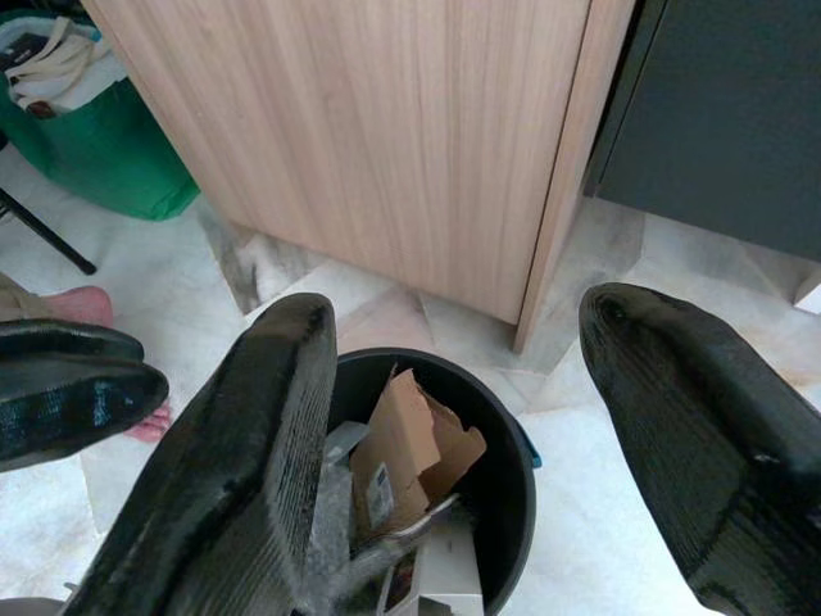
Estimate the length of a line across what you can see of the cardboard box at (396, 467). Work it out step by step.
Physical size ≈ 10.2 cm
Opposite edges: (364, 439), (437, 503)
Size in pixels = sqrt((437 - 364)^2 + (503 - 439)^2) = 97 px
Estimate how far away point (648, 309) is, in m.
0.080
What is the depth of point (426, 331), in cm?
82.6
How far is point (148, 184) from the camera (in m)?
0.978
